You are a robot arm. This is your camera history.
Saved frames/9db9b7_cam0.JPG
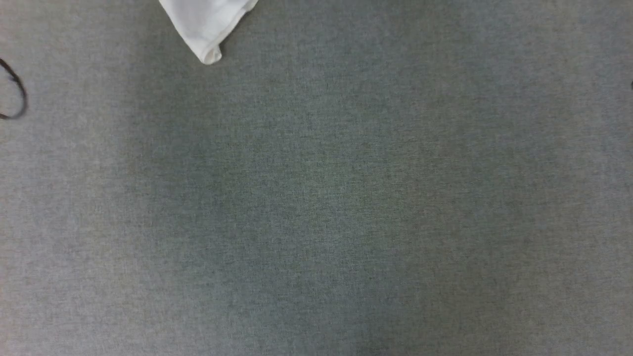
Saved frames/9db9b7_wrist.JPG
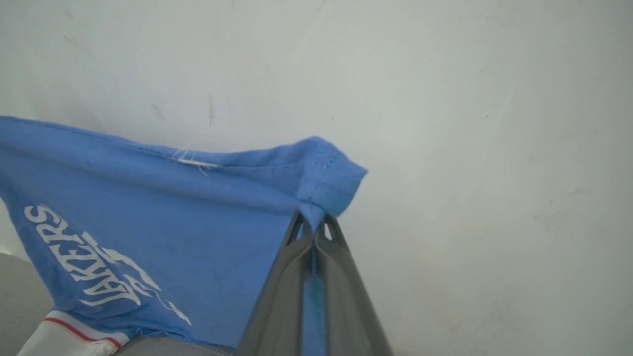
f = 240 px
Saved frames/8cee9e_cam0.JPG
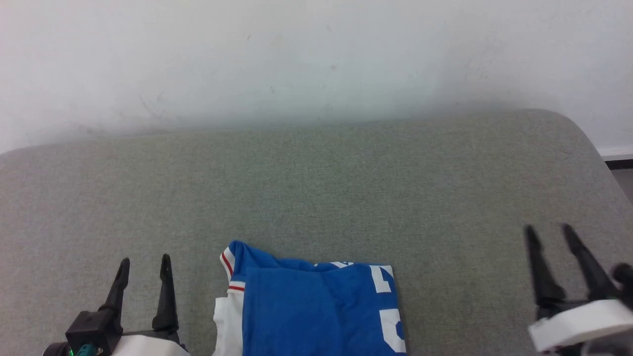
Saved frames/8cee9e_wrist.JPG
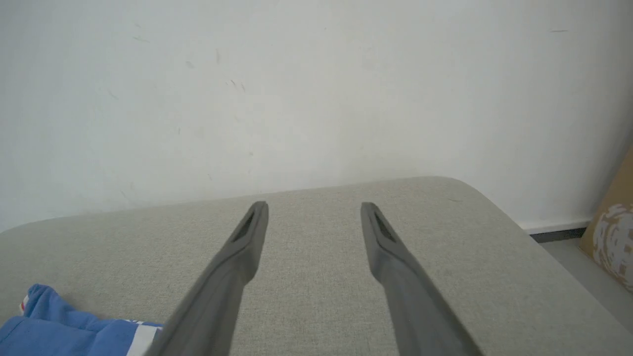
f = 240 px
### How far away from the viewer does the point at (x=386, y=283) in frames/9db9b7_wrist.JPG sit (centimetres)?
The camera sees the point at (x=386, y=283) in frames/9db9b7_wrist.JPG at a depth of 28.4 cm.

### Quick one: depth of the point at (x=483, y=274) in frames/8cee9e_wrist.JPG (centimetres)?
The range from the camera to the point at (x=483, y=274) in frames/8cee9e_wrist.JPG is 26.7 cm.

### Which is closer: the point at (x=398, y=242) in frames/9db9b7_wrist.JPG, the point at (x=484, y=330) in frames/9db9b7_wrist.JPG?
From the camera's viewpoint, the closer of the point at (x=398, y=242) in frames/9db9b7_wrist.JPG and the point at (x=484, y=330) in frames/9db9b7_wrist.JPG is the point at (x=398, y=242) in frames/9db9b7_wrist.JPG.

